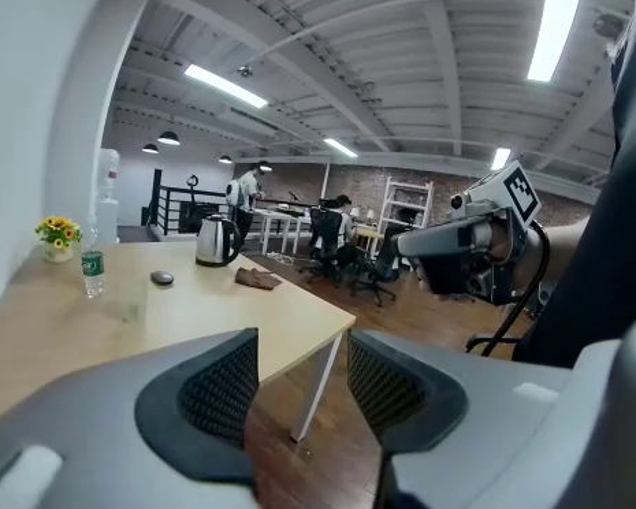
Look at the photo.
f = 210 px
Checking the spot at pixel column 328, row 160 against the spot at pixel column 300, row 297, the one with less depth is the spot at pixel column 300, row 297.
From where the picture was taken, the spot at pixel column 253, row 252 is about 12 feet away.
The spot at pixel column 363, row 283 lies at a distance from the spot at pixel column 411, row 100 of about 10 feet.
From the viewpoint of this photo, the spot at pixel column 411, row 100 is 9 feet away.
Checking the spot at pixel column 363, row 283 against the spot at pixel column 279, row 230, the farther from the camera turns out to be the spot at pixel column 279, row 230.
